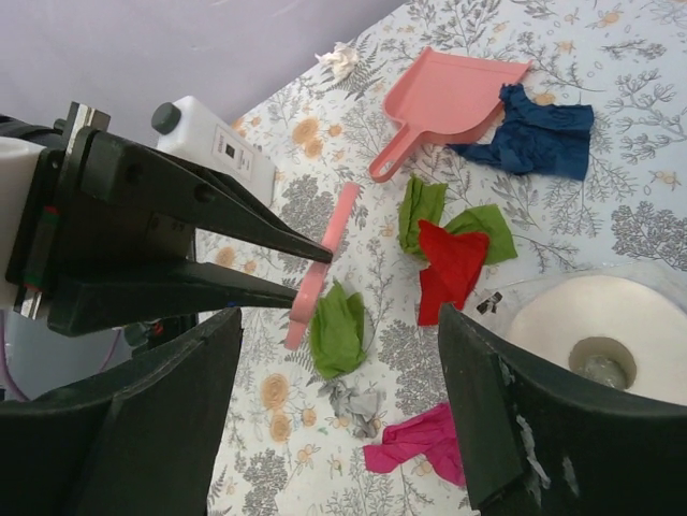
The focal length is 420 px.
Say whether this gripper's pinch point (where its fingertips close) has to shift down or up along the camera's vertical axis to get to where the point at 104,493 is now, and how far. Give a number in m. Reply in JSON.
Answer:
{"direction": "down", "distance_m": 0.018}

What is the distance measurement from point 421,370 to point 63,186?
340mm

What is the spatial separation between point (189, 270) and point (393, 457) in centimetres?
28.0

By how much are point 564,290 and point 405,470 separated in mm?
222

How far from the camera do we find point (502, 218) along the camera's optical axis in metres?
0.40

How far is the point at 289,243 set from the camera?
0.21 m

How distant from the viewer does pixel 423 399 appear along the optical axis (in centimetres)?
39.7

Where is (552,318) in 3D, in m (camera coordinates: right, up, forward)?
(0.133, -0.036, 0.268)

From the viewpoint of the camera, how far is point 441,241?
414 mm

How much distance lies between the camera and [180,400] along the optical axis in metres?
0.09

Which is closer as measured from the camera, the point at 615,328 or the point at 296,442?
the point at 615,328

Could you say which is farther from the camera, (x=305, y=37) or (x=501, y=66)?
(x=305, y=37)

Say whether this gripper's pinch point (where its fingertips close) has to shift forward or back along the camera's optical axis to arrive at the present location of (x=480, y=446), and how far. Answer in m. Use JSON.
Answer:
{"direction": "back", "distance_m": 0.044}

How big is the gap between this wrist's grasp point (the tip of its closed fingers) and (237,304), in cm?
7.2

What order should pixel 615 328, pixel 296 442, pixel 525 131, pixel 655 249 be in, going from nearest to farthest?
pixel 615 328 → pixel 655 249 → pixel 525 131 → pixel 296 442

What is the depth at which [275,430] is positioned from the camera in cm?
46.7

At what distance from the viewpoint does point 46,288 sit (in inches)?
5.85

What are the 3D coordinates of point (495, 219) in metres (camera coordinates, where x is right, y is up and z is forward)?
(0.146, 0.041, 0.404)

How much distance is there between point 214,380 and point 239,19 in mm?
621

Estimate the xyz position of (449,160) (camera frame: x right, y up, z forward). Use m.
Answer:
(0.119, 0.115, 0.474)

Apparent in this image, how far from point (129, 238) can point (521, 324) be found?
23.5 cm

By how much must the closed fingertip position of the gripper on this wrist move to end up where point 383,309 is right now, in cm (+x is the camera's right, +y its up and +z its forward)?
(4.4, -3.0, 30.2)

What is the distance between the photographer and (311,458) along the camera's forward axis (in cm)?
43.3

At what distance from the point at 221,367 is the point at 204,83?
0.65 metres

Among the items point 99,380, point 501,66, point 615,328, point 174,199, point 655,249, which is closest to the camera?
point 99,380

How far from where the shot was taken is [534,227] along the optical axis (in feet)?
1.31

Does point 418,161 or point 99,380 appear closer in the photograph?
point 99,380
